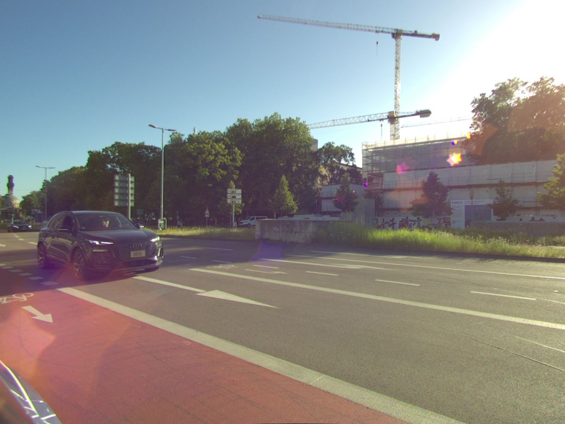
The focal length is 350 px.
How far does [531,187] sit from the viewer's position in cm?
4090

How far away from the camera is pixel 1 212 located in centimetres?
7122

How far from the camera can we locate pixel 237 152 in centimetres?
6935

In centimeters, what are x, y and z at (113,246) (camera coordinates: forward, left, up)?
(884, 414, -81)

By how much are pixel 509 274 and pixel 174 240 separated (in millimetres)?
18991

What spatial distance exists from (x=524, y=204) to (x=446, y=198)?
20.7m

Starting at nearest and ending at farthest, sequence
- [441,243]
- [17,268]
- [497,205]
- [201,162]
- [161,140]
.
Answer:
[17,268] < [441,243] < [161,140] < [497,205] < [201,162]

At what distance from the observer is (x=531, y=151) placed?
4630 centimetres

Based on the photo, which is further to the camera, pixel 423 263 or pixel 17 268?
pixel 17 268

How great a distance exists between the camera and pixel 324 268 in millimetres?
9779

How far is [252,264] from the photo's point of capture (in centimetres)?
1077

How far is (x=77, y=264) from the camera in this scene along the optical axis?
8711 mm

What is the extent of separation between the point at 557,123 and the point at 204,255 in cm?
5148

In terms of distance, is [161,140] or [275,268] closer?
[275,268]

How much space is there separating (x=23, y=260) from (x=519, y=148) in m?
61.4

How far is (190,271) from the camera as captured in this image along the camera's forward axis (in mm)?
9830

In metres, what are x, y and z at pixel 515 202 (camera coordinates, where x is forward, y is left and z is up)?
(38.31, -26.12, 0.96)

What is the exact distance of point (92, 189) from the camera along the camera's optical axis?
8159 centimetres

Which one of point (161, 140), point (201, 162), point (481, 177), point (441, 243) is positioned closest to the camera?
point (441, 243)

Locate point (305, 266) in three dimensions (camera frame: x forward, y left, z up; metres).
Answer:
(10.05, -0.67, -1.52)

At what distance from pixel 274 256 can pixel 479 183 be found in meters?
41.2

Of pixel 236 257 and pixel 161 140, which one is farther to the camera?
pixel 161 140

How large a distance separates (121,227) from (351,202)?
2661 centimetres
